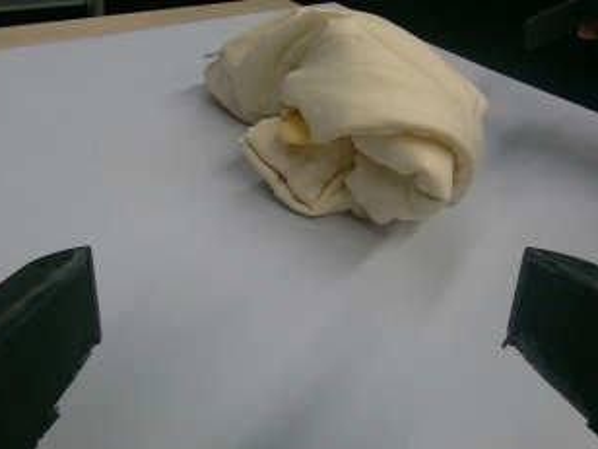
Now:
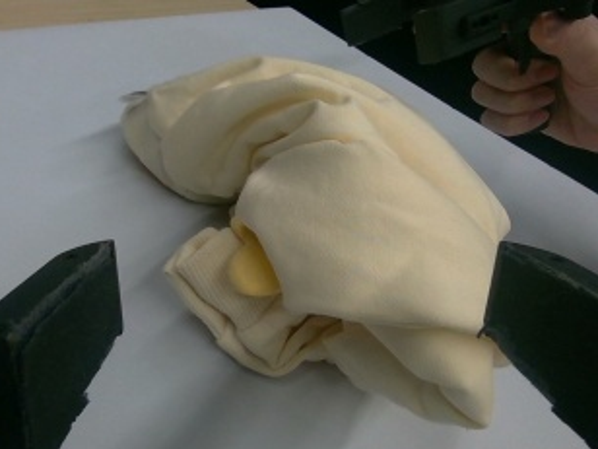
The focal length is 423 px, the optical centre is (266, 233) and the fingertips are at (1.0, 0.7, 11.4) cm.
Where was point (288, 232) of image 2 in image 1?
[311, 93]
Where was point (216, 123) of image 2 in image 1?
[267, 53]
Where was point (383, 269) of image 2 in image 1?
[368, 100]
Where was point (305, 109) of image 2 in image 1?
[321, 25]
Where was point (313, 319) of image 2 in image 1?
[339, 176]
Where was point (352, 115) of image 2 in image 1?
[350, 23]
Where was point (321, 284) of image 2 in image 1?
[331, 116]
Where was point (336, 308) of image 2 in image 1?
[341, 125]
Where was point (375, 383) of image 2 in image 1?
[380, 200]
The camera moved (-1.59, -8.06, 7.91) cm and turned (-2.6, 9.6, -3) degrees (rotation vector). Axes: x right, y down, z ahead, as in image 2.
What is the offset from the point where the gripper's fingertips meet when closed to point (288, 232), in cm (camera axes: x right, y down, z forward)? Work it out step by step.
In image 1: (311, 93)
Lens distortion: small
Without the rotation = (311, 93) rotated by (2.6, -9.6, 3) degrees = (248, 73)
Shift in y = 73 - 232 = -159 px
Pixels from centre = 73 - 233 = -160 px
Depth = (focal length * move down - pixels from centre * move ahead) / shift = (423 * (-8.06) - (-160) * 7.91) / (-159) = (-3409.38 - (-1265.6)) / (-159) = -2143.78 / (-159) = 13.5 cm
Right of the camera = (x - centre x) * depth / focal length = (288 - 266) * 13.5 / 423 = 0.7 cm
Down from the camera = (y - centre y) * depth / focal length = (232 - 233) * 13.5 / 423 = 0.0 cm
From the fingertips = (right, down, depth) - fingertips = (0.7, 0.0, 13.5) - (1.0, 0.7, 11.4) = (-0.3, -0.7, 2.1) cm
Between the fingers? no
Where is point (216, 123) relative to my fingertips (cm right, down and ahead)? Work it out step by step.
In image 1: (267, 53)
Lens distortion: small
Without the rotation = (267, 53) rotated by (2.6, -9.6, 3) degrees = (205, 26)
Shift in y = 26 - 123 = -97 px
Pixels from centre = 26 - 233 = -207 px
Depth = (focal length * move down - pixels from centre * move ahead) / shift = (423 * (-8.06) - (-207) * 7.91) / (-97) = (-3409.38 - (-1637.37)) / (-97) = -1772.01 / (-97) = 18.3 cm
Right of the camera = (x - centre x) * depth / focal length = (216 - 266) * 18.3 / 423 = -2.2 cm
Down from the camera = (y - centre y) * depth / focal length = (123 - 233) * 18.3 / 423 = -4.8 cm
From the fingertips = (right, down, depth) - fingertips = (-2.2, -4.8, 18.3) - (1.0, 0.7, 11.4) = (-3.2, -5.5, 6.9) cm
Between the fingers? no
